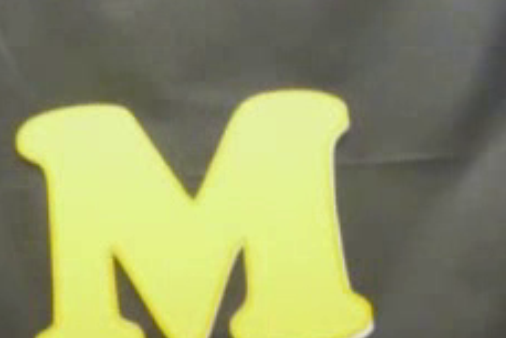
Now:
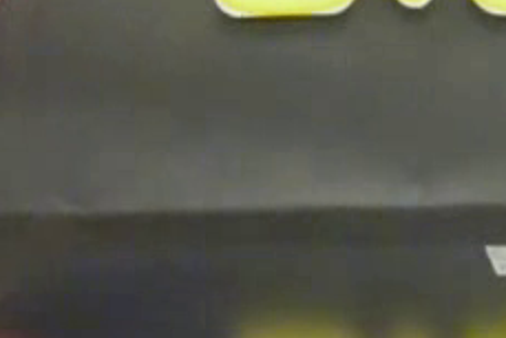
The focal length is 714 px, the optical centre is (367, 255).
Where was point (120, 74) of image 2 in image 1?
out of view
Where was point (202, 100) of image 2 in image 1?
out of view
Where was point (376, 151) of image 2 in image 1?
out of view
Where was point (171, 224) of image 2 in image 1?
out of view
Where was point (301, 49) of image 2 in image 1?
out of view
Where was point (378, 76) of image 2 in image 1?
out of view
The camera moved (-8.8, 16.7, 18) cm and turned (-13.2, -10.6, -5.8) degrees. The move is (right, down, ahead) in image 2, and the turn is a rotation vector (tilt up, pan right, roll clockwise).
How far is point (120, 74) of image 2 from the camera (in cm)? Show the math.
Match in image 1: out of view, so can't triangulate
Estimated depth ≈ 54.0 cm
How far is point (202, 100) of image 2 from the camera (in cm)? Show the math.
Match in image 1: out of view, so can't triangulate
Estimated depth ≈ 55.2 cm
